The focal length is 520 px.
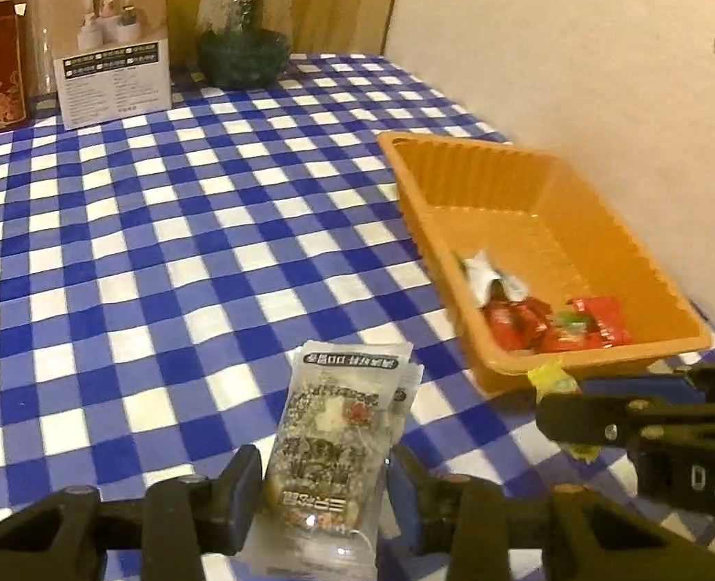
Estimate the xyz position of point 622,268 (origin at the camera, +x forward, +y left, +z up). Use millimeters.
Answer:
(414, -235, 23)

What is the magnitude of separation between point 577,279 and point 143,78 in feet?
1.677

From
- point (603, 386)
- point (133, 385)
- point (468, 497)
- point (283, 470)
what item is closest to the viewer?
point (468, 497)

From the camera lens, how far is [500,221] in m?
0.500

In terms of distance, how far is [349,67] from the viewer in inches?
29.76

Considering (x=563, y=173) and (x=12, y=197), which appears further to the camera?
(x=563, y=173)

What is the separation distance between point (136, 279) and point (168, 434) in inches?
5.37

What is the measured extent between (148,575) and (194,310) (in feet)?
0.988

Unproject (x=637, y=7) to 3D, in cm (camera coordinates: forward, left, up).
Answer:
(43.6, -30.5, 31.0)

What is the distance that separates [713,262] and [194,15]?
71.2 cm

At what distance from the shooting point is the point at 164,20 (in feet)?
1.598

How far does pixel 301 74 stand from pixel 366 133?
0.191 metres

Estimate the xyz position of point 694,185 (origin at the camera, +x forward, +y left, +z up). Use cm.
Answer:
(44.5, -35.1, 11.5)

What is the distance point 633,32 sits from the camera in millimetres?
453

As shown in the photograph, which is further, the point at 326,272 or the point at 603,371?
the point at 326,272

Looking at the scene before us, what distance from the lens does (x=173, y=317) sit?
34.2 cm

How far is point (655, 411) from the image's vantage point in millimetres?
131

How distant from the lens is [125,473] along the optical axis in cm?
25.2

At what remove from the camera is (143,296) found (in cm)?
35.1

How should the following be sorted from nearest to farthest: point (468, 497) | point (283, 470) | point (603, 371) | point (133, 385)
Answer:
point (468, 497), point (283, 470), point (133, 385), point (603, 371)

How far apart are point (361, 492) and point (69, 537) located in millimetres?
89

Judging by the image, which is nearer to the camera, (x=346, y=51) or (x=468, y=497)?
(x=468, y=497)

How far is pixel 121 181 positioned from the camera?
17.67 inches
